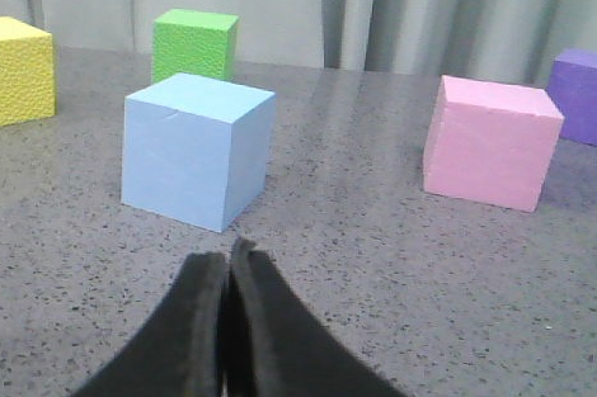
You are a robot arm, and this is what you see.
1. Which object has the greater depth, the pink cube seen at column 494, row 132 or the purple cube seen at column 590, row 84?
purple cube
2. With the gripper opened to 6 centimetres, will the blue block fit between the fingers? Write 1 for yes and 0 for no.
0
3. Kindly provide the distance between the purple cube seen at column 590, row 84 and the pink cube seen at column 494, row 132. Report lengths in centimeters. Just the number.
17.3
